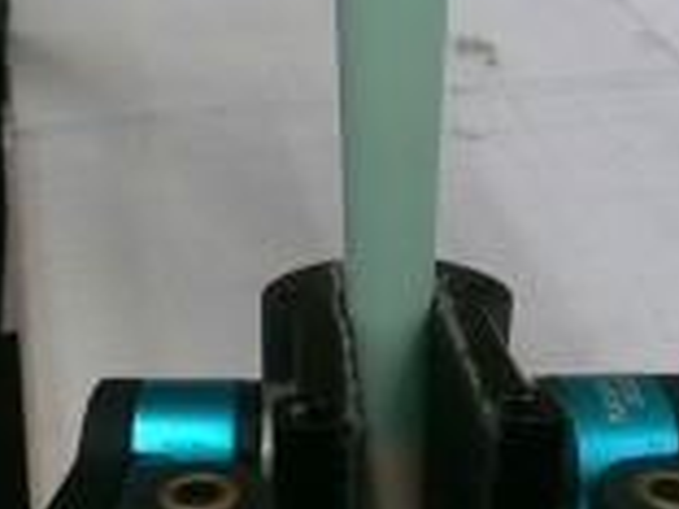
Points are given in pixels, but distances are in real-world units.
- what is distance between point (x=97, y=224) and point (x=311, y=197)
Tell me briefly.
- Close to 6.4 centimetres.
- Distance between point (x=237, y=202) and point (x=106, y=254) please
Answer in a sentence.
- The distance is about 4.4 centimetres.
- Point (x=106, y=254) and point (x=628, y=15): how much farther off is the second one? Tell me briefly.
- Close to 13.5 centimetres.
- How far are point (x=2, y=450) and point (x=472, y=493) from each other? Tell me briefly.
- roughly 25.6 centimetres
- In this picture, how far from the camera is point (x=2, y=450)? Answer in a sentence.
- I'd say 30.1 centimetres.
